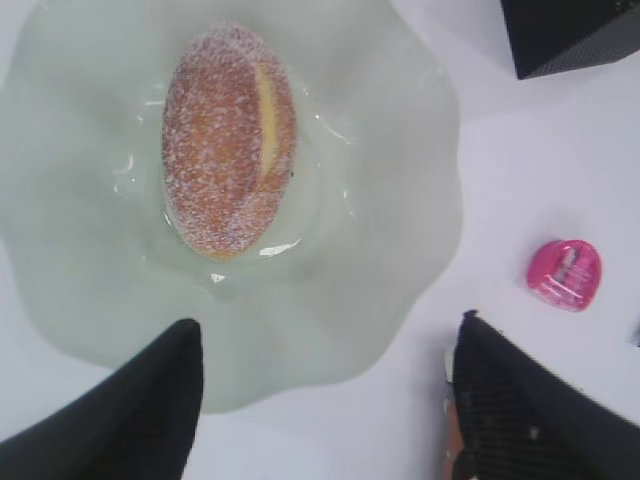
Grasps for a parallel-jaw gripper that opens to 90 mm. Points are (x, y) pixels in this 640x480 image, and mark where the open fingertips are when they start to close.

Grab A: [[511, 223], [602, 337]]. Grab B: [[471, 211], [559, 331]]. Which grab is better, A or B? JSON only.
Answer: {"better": "A", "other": "slips"}

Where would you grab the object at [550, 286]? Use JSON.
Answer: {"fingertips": [[512, 253], [608, 293]]}

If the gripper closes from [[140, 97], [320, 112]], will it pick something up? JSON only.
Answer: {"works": true}

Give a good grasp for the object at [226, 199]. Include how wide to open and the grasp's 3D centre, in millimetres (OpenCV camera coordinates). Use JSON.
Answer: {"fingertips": [[141, 142], [316, 148]], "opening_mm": 80, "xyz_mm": [-41, -37, 229]}

